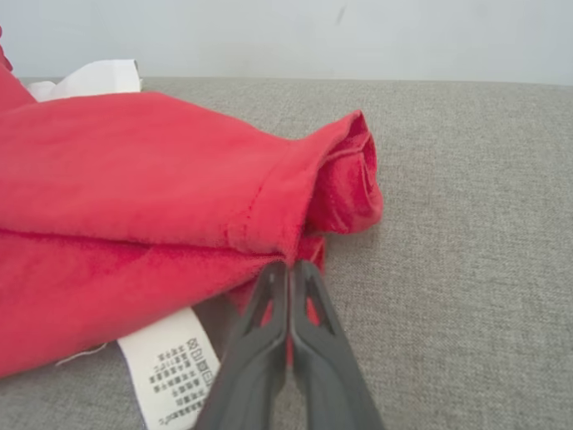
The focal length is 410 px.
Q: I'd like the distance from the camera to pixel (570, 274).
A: 139 mm
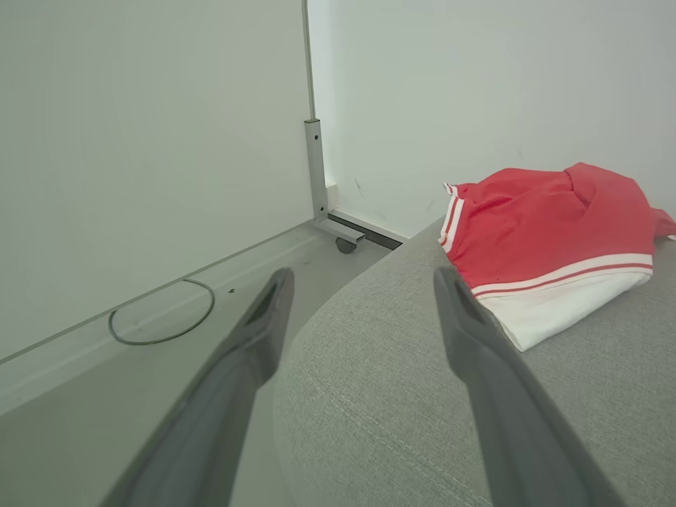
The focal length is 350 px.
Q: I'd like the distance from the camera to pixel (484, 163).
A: 775 mm
